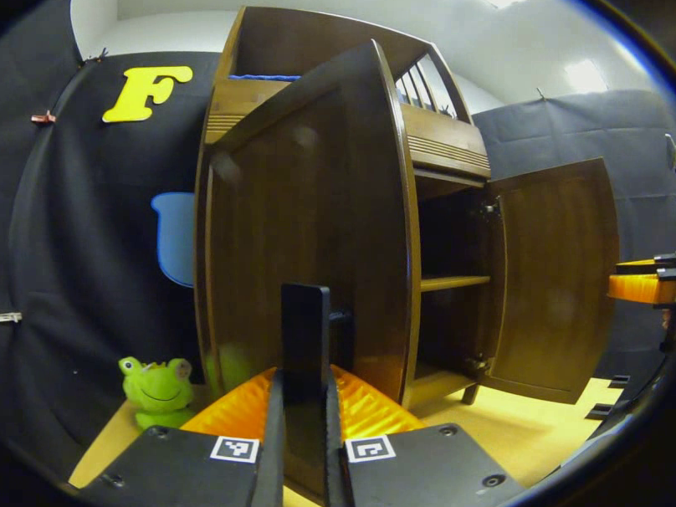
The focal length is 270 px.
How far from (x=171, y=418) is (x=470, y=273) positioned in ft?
2.38

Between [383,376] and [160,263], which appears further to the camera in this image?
[160,263]

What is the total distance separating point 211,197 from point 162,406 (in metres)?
0.44

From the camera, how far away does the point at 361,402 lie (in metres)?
0.09

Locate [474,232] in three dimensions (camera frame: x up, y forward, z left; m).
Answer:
(0.052, 0.556, -0.316)

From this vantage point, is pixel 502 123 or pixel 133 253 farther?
pixel 502 123

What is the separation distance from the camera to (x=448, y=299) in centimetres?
64.4

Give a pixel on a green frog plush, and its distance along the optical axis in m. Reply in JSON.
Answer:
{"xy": [156, 388], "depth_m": 0.343}

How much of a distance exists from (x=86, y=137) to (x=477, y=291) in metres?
1.23

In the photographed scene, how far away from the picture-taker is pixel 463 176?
0.48 meters

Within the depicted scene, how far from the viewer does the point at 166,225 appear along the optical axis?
0.64m

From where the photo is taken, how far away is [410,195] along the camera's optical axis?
0.12 meters

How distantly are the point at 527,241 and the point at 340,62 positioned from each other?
1.588 ft

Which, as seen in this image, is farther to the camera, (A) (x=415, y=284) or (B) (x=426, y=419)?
(B) (x=426, y=419)

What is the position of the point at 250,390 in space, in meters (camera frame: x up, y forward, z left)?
(-0.071, 0.102, 0.037)

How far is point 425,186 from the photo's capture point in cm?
52.2

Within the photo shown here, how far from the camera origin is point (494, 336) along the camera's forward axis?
0.50 meters

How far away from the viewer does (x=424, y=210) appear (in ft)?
2.34
